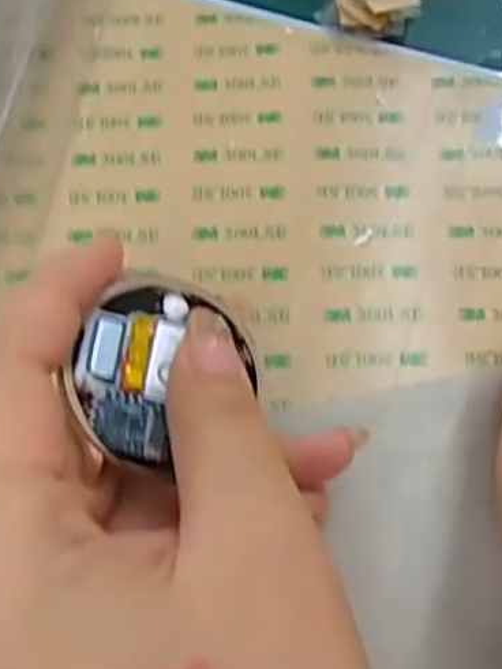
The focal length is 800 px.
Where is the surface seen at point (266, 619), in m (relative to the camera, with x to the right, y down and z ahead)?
(0.002, 0.045, 0.122)

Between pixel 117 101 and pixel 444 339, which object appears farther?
pixel 117 101

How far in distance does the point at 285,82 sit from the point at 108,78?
0.180ft

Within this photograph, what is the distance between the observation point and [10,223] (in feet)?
0.767

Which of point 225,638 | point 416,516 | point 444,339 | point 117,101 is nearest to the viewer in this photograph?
point 225,638

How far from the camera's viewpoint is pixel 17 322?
146mm

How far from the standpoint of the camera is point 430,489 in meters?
0.195

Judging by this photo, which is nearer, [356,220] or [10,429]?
[10,429]

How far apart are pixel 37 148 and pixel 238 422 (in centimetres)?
13.5

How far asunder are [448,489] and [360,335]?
47 millimetres

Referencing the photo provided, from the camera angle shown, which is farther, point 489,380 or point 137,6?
point 137,6

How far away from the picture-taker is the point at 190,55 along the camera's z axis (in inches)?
10.17

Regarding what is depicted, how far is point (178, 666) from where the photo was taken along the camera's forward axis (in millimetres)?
115

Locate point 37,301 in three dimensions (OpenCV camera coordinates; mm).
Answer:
(-40, -6, 151)

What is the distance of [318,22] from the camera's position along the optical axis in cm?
26.3

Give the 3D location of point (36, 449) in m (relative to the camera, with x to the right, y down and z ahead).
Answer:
(-0.038, 0.020, 0.137)

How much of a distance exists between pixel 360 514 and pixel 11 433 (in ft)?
0.311

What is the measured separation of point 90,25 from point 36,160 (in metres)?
0.051

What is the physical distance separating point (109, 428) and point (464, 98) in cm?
15.6

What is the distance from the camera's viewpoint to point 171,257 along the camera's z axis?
0.227 m

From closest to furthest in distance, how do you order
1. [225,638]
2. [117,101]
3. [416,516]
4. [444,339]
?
[225,638] < [416,516] < [444,339] < [117,101]

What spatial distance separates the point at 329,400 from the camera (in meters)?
0.207

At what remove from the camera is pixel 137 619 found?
0.120m
